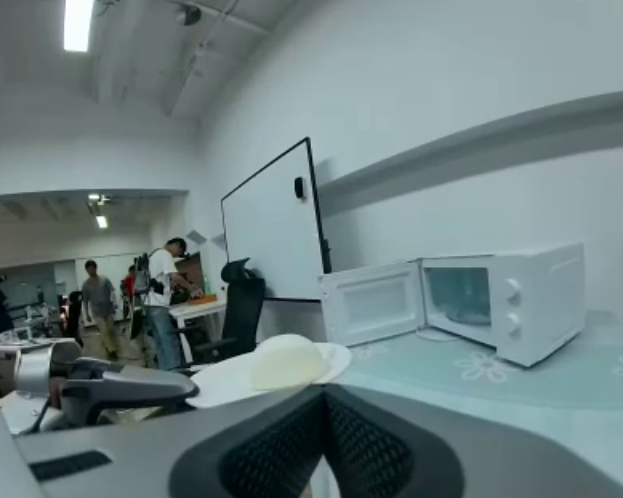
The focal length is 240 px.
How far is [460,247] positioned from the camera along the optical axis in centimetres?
103.7

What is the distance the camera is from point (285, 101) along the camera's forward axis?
1.662 meters

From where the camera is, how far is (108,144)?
7.744 feet

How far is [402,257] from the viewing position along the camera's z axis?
1263mm

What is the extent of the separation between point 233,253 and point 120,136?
2.278 meters

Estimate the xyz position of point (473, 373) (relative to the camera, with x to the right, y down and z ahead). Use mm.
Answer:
(368, 284, 447)

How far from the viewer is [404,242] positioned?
4.102ft

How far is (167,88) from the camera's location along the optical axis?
8.560 feet

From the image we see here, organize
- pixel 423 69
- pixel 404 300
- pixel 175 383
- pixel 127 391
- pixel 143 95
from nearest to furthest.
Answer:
pixel 127 391 < pixel 175 383 < pixel 404 300 < pixel 423 69 < pixel 143 95

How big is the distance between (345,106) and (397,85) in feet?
1.111

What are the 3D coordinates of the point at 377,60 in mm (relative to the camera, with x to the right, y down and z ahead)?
(343, -1020, 1091)

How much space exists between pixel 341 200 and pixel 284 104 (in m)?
0.885

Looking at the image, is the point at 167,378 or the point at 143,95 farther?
the point at 143,95

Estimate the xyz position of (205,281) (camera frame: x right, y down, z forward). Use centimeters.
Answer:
(-139.3, 41.5, 303.4)

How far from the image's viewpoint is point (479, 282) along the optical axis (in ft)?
2.738

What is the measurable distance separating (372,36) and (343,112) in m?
0.485

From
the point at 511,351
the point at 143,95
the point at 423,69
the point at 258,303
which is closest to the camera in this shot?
the point at 511,351

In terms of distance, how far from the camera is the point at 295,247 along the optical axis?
4.660 ft

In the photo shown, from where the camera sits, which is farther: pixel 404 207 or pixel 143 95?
pixel 143 95

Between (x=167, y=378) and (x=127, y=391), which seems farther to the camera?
(x=167, y=378)

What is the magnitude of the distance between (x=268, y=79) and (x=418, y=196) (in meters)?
1.622

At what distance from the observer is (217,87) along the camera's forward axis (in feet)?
8.252

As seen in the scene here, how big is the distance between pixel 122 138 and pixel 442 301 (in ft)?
12.003
